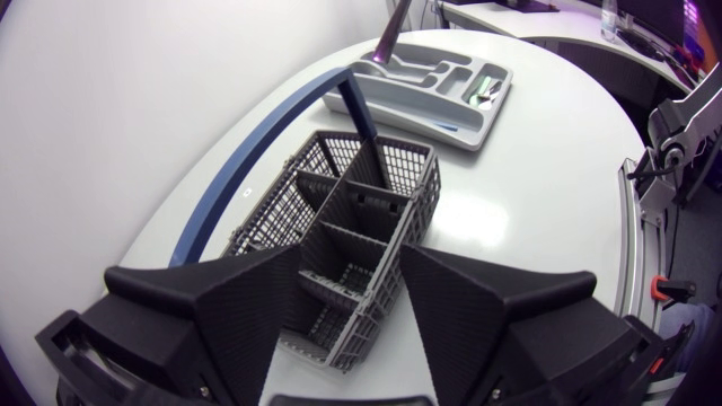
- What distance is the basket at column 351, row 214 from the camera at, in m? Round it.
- Looks like 0.27 meters.
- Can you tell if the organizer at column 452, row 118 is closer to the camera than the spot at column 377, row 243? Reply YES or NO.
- NO
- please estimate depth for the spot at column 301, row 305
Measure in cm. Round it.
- The spot at column 301, row 305 sits about 24 centimeters away.
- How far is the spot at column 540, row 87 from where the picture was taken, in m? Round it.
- Looks like 0.43 meters.
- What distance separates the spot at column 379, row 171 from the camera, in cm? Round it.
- It's roughly 30 centimeters from the lens.
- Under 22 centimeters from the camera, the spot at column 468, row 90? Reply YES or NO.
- NO
